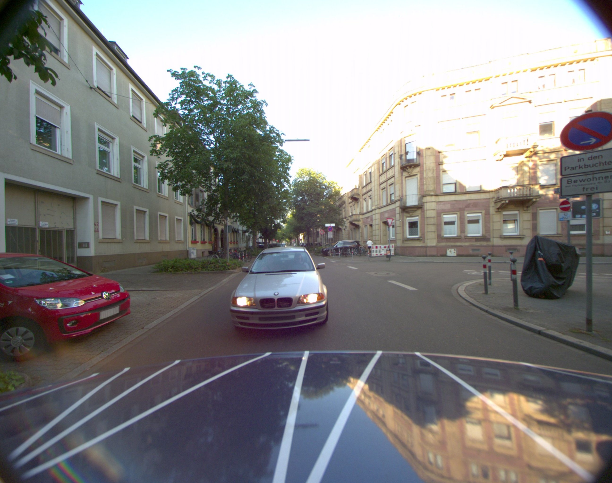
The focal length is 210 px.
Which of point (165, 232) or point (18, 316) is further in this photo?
point (165, 232)

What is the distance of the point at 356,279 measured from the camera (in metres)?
9.23

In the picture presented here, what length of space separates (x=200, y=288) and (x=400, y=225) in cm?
1713

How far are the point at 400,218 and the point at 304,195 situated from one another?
18615 mm

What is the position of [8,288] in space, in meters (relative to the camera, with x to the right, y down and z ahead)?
(-4.54, 0.68, 3.27)

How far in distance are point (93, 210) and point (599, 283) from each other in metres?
21.0

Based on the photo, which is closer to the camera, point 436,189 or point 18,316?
point 18,316

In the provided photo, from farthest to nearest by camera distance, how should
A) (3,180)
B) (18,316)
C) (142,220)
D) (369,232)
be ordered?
(369,232) > (142,220) > (3,180) > (18,316)

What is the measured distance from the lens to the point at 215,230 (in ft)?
98.9

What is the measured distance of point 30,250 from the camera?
841 centimetres

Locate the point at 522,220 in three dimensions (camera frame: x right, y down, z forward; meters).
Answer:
(16.00, -1.75, 15.96)

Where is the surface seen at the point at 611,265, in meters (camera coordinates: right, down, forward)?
(17.81, 1.27, 12.56)

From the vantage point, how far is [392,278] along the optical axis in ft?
30.5

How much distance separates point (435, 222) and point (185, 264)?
18.5 meters

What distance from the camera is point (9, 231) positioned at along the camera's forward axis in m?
7.81

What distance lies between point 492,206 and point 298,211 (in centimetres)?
2905

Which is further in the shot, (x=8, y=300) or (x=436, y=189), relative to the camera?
(x=436, y=189)

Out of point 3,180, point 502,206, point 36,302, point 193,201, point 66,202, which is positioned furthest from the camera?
point 193,201

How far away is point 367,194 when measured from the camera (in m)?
27.5

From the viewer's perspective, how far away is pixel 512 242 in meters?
16.2

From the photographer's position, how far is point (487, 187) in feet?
54.6

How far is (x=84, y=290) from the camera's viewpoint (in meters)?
3.86

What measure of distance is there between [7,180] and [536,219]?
2831cm
